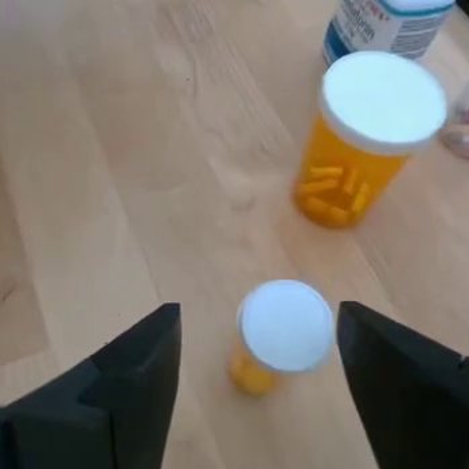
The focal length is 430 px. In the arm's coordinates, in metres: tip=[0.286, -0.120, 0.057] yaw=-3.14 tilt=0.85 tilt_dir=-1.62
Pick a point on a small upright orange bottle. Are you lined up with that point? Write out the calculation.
Small upright orange bottle: at (281, 333)
Going straight down, the gripper lands at: (254, 326)
Offset right in the image ≈ 0.007 m
Offset up in the image ≈ -0.002 m
Image right, in the arm's axes = (cos(yaw), sin(yaw)) = (cos(-3.14), sin(-3.14)) = (-1.000, -0.002)
Image up, in the arm's axes = (-sin(yaw), cos(yaw)) = (0.002, -1.000)
Move = offset right × image right + offset up × image up = 0.007 × (-1.000, -0.002) + (-0.002) × (0.002, -1.000) = (-0.007, 0.002) m
Goal = tip + move = (0.286, -0.120) + (-0.007, 0.002) = (0.279, -0.118) m
Length of the move = √((-0.007)² + 0.002²) = 0.007 m
Lined up (within 0.02 m)? 0.007 < 0.02, so yes
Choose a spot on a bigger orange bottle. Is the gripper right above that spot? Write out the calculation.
Bigger orange bottle: at (364, 135)
Going straight down, the gripper lands at: (254, 326)
Offset right in the image ≈ 0.038 m
Offset up in the image ≈ 0.064 m
Image right, in the arm's axes = (cos(yaw), sin(yaw)) = (cos(-3.14), sin(-3.14)) = (-1.000, -0.002)
Image up, in the arm's axes = (-sin(yaw), cos(yaw)) = (0.002, -1.000)
Move = offset right × image right + offset up × image up = 0.038 × (-1.000, -0.002) + 0.064 × (0.002, -1.000) = (-0.038, -0.064) m
Goal = tip + move = (0.286, -0.120) + (-0.038, -0.064) = (0.248, -0.184) m
Length of the move = √((-0.038)² + (-0.064)²) = 0.074 m
Lined up (within 0.02 m)? 0.074 ≥ 0.02, so no
